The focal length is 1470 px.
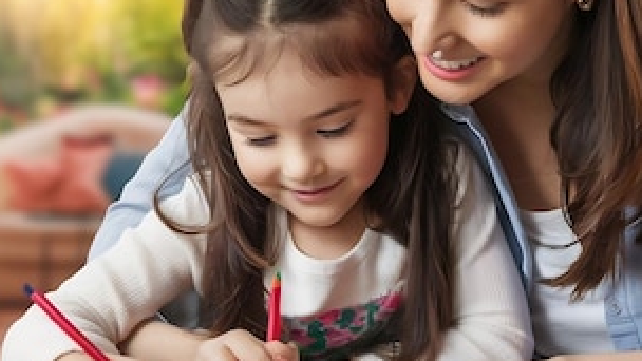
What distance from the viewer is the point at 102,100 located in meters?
7.01

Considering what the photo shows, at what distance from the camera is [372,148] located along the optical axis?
1235mm

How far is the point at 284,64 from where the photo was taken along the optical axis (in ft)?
4.02

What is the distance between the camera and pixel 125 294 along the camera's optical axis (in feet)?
4.16

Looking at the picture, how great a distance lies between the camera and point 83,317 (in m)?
1.24

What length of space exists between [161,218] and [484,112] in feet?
1.06

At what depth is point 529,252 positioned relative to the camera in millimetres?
1342

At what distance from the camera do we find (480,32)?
1.15 m

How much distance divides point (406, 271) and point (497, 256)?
0.08 m

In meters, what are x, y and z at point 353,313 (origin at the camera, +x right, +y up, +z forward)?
(0.03, -0.12, 1.32)

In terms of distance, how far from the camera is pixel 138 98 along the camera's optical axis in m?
6.98

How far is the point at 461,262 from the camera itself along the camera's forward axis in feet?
4.22

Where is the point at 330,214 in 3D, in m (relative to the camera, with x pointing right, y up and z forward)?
(0.01, -0.03, 1.25)

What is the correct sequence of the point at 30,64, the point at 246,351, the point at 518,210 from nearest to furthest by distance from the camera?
1. the point at 246,351
2. the point at 518,210
3. the point at 30,64

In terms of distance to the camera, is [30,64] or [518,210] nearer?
[518,210]

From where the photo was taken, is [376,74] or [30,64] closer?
[376,74]

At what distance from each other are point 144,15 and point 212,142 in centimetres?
575

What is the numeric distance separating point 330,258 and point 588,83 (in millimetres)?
276

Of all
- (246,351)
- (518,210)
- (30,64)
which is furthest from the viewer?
(30,64)

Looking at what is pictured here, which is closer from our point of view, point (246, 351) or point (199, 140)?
point (246, 351)

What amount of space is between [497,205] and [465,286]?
11cm

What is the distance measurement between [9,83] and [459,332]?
6.02 m

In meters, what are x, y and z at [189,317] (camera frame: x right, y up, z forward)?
(-0.13, -0.13, 1.41)
